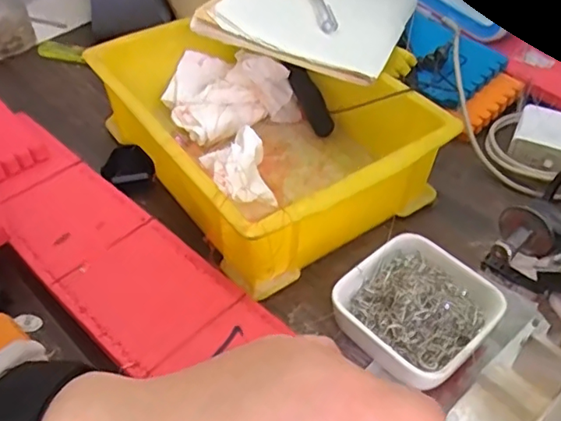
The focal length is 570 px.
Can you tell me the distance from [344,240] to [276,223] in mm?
93

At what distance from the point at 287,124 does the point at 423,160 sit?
0.459ft

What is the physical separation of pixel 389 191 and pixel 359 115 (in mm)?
73

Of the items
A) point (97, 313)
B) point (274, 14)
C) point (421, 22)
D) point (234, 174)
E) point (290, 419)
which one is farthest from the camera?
point (421, 22)

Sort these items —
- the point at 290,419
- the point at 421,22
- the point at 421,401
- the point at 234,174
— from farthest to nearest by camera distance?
1. the point at 421,22
2. the point at 234,174
3. the point at 421,401
4. the point at 290,419

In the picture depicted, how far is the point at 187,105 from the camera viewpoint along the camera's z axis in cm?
46.0

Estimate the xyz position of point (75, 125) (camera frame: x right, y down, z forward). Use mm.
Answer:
(-191, -79, 532)

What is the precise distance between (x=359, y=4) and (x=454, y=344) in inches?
12.37

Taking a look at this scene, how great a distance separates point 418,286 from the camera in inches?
13.32

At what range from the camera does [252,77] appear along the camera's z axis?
46.6 cm

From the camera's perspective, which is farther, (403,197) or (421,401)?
(403,197)

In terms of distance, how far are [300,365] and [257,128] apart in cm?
28.7

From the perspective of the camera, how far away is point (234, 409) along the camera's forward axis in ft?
0.662

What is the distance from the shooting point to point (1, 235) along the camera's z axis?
36.0 centimetres

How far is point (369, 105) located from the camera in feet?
1.373

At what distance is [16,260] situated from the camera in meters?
0.364

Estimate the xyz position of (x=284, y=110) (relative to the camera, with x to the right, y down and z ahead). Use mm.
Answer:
(3, -86, 487)

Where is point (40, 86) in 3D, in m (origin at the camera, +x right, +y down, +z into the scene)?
(-0.233, -0.121, 0.555)

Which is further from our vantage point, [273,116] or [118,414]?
[273,116]

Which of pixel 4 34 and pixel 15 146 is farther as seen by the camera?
pixel 4 34

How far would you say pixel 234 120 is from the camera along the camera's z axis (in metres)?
0.465

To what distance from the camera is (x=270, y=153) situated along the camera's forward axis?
0.458 metres

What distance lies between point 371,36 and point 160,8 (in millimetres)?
267
